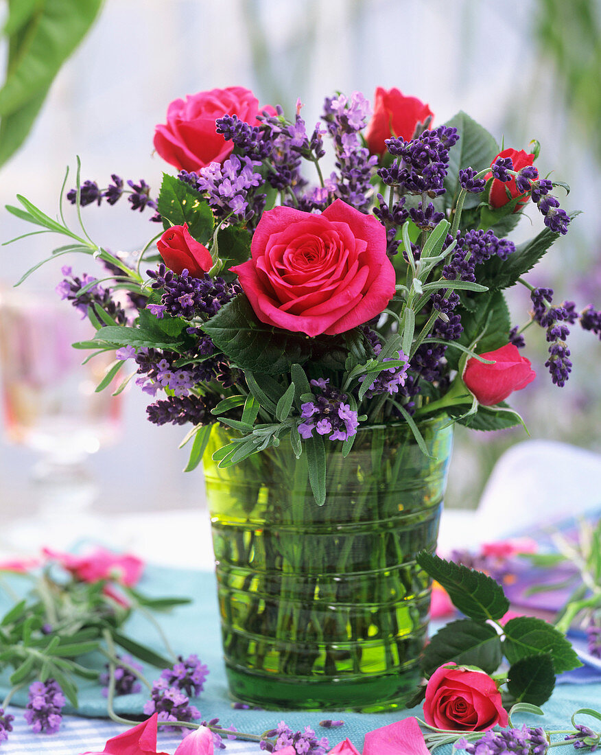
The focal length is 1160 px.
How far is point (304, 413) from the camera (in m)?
0.426
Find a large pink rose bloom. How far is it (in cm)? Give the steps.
Position in the image: (317, 270)
Edges: (232, 270), (392, 265)
Apparent size = √((392 - 232)² + (270 - 265)²) = 160 px
Actual size ≈ 5.8 cm
Distance from the camera = focal length × actual size / apparent size = 1160 × 5.8 / 160 = 42.0 cm
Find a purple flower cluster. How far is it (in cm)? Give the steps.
Position in the image: (350, 148)
Edges: (343, 95), (356, 208)
Apparent size = √((356 - 343)² + (208 - 95)²) = 114 px
Actual size ≈ 4.6 cm
Distance from the camera = focal length × actual size / apparent size = 1160 × 4.6 / 114 = 46.8 cm
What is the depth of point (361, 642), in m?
0.476
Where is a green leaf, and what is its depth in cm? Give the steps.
Position in the image: (255, 340)
Edges: (210, 319), (303, 362)
Apparent size = √((303 - 210)² + (362 - 319)²) = 102 px
Actual size ≈ 3.8 cm
Distance from the camera = focal length × actual size / apparent size = 1160 × 3.8 / 102 = 43.2 cm
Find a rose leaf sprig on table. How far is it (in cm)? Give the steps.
Position in the image: (491, 639)
Edges: (418, 561), (554, 684)
Apparent size = √((554 - 418)² + (684 - 561)²) = 183 px
Actual size ≈ 7.6 cm
Distance from the camera = focal length × actual size / apparent size = 1160 × 7.6 / 183 = 48.2 cm
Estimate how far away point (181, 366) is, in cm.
45.5
